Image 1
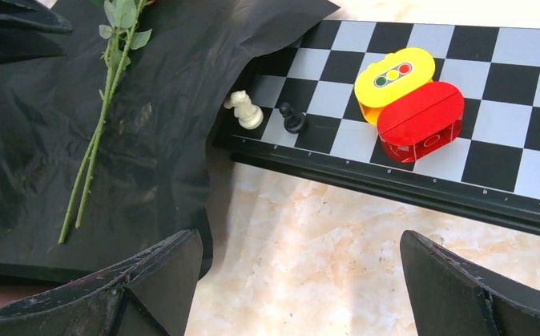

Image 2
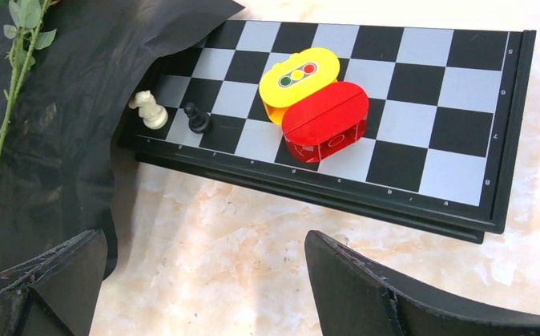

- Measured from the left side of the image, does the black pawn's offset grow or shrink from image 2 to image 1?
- grow
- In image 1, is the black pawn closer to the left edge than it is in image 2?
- no
